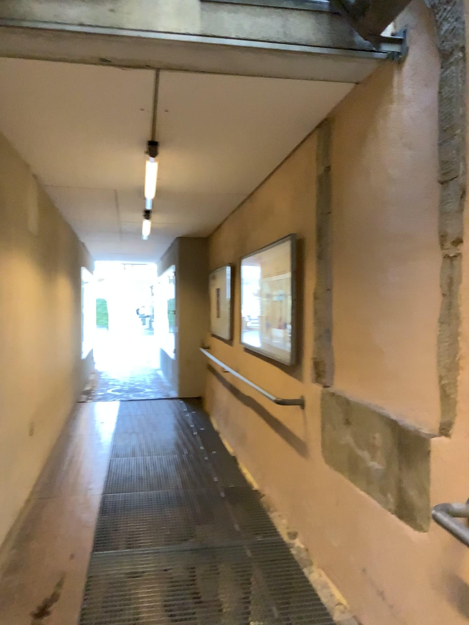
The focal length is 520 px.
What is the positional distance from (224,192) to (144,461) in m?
2.63

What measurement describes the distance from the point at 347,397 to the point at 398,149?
1.28 m

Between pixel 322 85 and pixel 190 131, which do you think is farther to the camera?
pixel 190 131

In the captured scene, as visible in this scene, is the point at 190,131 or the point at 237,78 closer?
the point at 237,78

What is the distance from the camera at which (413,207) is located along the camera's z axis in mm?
2121

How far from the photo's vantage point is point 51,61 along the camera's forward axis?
2.23 meters

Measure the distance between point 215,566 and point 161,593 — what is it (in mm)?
376

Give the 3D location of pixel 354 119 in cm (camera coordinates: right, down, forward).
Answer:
(62, -99, 271)

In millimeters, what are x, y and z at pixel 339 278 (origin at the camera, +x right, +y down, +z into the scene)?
(584, -182, 2934)

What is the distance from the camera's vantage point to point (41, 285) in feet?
14.5

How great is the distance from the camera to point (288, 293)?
11.9 ft

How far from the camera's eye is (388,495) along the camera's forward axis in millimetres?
2219

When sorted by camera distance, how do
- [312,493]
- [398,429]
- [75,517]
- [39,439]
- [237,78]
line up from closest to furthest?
[398,429] → [237,78] → [312,493] → [75,517] → [39,439]

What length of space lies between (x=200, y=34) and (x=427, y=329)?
4.97 ft

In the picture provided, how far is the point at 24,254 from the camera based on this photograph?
3881mm

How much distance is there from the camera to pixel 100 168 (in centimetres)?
400

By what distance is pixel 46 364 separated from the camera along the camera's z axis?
4715 millimetres

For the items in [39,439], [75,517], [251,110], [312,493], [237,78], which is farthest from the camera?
[39,439]

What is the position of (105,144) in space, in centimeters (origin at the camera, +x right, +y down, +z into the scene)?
(-85, -108, 340)

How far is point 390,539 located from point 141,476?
2788 millimetres

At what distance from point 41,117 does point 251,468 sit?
3136 mm

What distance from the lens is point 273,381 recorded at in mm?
4027

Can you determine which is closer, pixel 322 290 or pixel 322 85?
pixel 322 85
